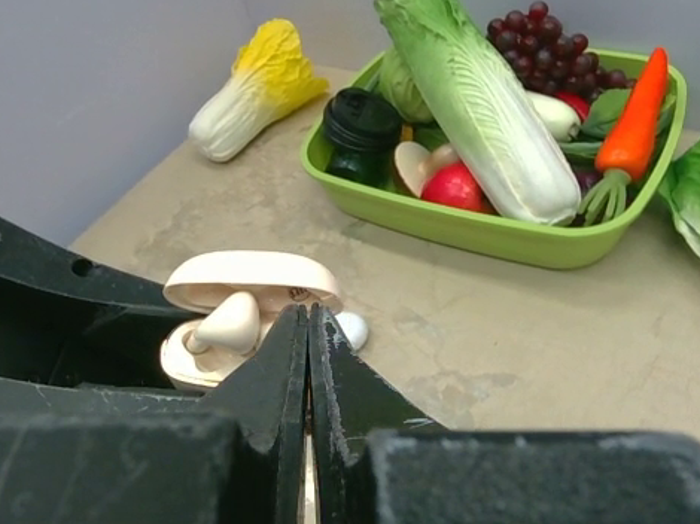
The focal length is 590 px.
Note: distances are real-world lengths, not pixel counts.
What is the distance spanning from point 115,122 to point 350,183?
15.72 inches

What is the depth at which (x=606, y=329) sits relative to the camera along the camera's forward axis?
518 mm

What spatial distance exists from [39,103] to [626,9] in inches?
26.64

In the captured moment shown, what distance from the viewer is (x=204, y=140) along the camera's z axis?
756 millimetres

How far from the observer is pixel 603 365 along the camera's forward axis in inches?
19.61

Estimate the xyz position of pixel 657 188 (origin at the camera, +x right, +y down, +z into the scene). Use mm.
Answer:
(275, -66, 537)

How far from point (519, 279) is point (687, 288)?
141 millimetres

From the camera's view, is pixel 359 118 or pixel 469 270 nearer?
pixel 469 270

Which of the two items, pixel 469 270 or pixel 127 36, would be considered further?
pixel 127 36

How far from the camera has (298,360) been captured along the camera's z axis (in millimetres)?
103

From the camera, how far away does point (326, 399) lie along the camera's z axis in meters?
0.086

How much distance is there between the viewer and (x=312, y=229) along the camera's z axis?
0.674 m

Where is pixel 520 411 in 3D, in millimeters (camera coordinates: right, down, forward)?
(138, 121, 487)

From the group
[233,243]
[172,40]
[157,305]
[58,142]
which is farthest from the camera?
[172,40]

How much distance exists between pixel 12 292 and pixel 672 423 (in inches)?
18.14

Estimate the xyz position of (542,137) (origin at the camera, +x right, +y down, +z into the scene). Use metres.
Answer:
(0.166, -0.107, 0.512)

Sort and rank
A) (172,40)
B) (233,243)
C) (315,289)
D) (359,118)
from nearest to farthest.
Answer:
(315,289)
(359,118)
(233,243)
(172,40)

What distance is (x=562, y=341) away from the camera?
520 millimetres

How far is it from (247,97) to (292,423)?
0.737 m

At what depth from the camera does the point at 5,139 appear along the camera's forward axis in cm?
67.6

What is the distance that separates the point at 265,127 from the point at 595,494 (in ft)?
2.722

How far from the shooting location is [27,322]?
0.189 meters

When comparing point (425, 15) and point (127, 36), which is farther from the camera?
point (127, 36)
